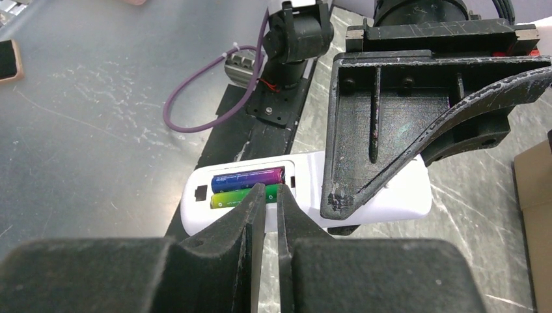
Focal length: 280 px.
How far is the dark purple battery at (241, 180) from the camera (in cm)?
16.3
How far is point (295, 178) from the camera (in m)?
0.155
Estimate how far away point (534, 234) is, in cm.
43.0
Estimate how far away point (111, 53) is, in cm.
47.0
